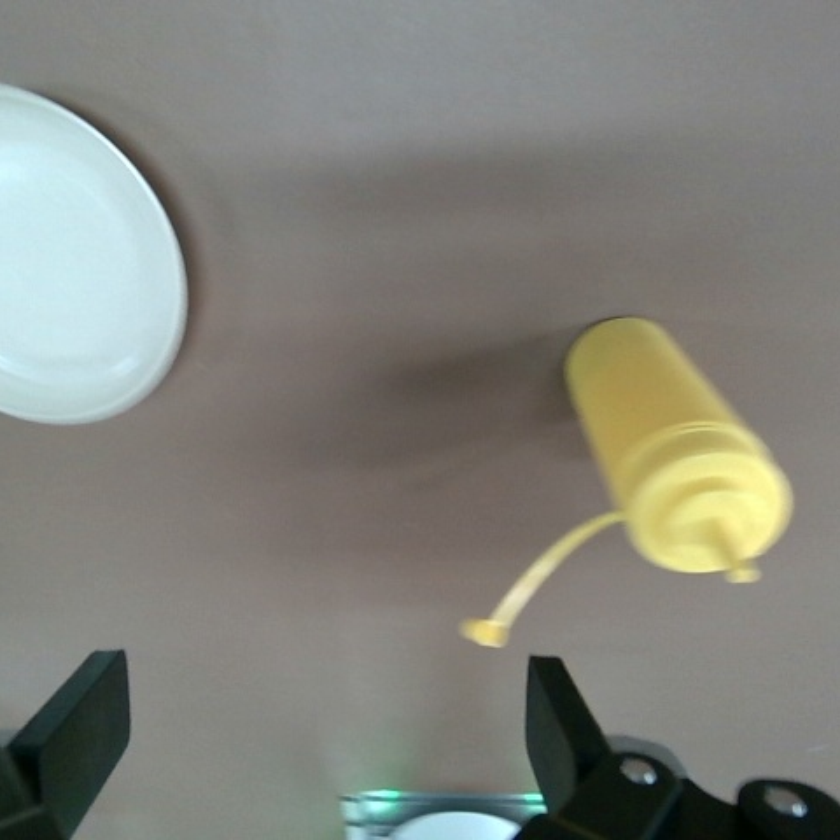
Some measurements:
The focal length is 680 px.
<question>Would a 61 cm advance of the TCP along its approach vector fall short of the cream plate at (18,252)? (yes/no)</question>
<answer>no</answer>
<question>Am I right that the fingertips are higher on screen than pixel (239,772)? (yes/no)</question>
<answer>yes</answer>
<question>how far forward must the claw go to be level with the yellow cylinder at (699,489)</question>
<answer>around 10.4 cm</answer>
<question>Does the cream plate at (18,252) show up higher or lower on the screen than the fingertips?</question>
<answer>higher</answer>
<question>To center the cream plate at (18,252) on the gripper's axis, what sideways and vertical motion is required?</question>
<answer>left: 20.9 cm / up: 13.4 cm</answer>
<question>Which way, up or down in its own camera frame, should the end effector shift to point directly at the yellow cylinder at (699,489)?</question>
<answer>up</answer>
